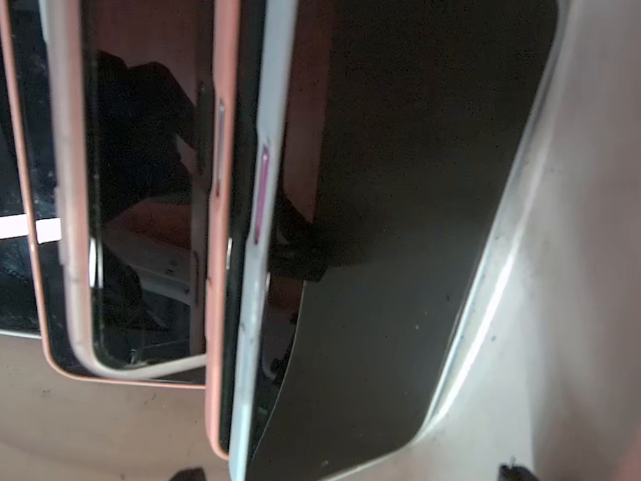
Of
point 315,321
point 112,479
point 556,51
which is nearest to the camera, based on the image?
point 556,51

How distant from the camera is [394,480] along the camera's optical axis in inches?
6.50

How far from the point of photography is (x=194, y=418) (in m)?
0.20

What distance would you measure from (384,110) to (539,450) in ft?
0.28

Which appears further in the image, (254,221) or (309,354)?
(309,354)

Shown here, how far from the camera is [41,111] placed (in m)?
0.13

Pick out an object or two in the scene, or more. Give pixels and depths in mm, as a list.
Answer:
- white-cased phone [403,194]: 118 mm

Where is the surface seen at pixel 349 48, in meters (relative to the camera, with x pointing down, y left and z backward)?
(-0.041, -0.007, -0.100)

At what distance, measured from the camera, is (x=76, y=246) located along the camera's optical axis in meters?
0.15

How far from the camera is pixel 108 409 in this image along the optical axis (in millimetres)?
201

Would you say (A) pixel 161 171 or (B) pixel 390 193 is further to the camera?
(A) pixel 161 171

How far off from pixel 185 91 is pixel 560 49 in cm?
10.6

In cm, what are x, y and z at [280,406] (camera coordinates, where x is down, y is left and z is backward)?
(5.2, 1.3, -14.3)

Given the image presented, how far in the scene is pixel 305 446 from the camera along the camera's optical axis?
15.3 centimetres

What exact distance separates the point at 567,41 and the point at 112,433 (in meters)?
0.22

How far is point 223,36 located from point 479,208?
0.266 ft

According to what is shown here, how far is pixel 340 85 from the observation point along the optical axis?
0.10 m

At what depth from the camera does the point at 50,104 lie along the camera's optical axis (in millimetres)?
128
